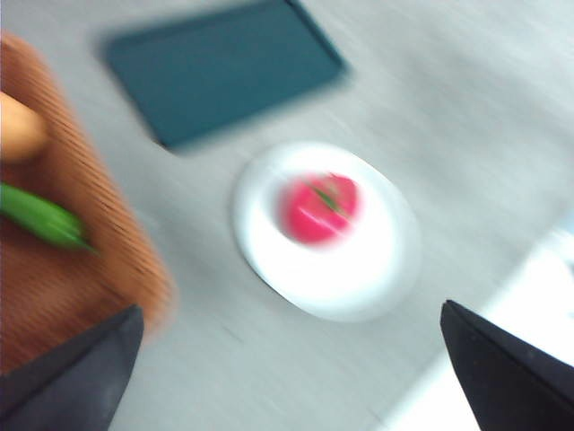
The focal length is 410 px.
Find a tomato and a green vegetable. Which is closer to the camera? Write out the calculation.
Tomato: pixel (320, 209), depth ≈ 38.2 cm
Green vegetable: pixel (40, 218), depth ≈ 31.3 cm
Compare the depths: 31.3 < 38.2
Closer to the camera: green vegetable
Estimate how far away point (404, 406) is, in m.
0.388
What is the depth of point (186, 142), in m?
0.420
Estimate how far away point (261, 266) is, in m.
0.392
